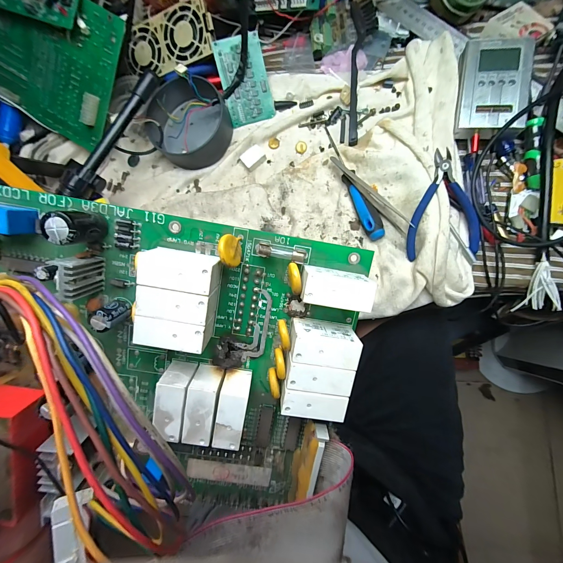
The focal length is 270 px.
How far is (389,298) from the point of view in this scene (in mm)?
325

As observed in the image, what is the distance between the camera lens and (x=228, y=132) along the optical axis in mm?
372

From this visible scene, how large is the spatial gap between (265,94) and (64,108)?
272 millimetres

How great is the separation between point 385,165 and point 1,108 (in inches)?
21.54

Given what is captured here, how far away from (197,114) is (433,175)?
0.319 metres

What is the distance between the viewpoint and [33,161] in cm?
40.0

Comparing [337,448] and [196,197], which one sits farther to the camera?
[196,197]

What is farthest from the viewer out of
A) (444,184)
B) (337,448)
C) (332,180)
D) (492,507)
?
(492,507)

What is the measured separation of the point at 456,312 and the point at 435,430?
0.348 m

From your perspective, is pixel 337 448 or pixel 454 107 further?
pixel 454 107

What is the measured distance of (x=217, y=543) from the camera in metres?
0.109

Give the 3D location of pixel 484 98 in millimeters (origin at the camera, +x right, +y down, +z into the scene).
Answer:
(225, -202, 302)

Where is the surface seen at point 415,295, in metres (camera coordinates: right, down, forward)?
(0.154, 0.017, 0.315)

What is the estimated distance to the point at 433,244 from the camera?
11.59 inches

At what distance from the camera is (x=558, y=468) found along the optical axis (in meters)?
0.833

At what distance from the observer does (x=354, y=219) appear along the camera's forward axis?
33.3cm

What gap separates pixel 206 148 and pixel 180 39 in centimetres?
13.8

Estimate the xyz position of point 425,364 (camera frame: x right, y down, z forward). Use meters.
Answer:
(0.190, 0.110, 0.360)

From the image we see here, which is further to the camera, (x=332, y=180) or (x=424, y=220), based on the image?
(x=332, y=180)

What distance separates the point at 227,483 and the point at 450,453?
0.345 m

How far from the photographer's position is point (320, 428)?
0.447 ft

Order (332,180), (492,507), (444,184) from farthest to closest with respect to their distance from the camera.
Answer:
(492,507) > (332,180) > (444,184)

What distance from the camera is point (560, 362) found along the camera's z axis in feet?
2.308
